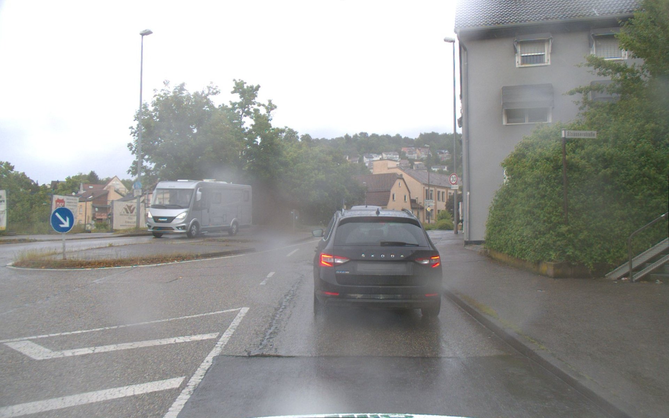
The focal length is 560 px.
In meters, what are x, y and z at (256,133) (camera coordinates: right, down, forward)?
(-6.44, -5.32, 43.64)

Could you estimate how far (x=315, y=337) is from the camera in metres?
6.58

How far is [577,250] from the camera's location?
11225 mm

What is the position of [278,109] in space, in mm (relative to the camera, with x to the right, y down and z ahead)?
(-4651, -6973, 42800)

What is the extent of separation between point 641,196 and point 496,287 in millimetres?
4242

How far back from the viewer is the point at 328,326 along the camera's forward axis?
669 centimetres

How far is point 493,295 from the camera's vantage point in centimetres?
913

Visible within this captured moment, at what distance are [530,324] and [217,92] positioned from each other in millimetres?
30469

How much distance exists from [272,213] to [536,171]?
3287 centimetres

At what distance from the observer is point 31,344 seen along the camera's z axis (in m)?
5.97

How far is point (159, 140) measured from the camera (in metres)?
32.8

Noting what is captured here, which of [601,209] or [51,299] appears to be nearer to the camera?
[51,299]

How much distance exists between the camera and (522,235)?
41.4 ft

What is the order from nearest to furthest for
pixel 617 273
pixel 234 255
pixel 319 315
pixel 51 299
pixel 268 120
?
pixel 319 315 → pixel 51 299 → pixel 617 273 → pixel 234 255 → pixel 268 120

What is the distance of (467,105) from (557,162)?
903 cm

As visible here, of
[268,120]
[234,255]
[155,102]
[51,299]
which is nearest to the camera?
[51,299]

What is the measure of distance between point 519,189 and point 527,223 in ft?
5.55

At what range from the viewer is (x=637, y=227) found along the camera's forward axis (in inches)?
462

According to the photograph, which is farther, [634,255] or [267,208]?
[267,208]

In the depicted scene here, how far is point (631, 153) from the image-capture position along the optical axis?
11989mm

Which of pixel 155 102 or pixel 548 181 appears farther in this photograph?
pixel 155 102

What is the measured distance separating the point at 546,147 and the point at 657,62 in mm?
4641

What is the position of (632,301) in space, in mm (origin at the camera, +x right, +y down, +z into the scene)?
(4301, 1339, 8255)
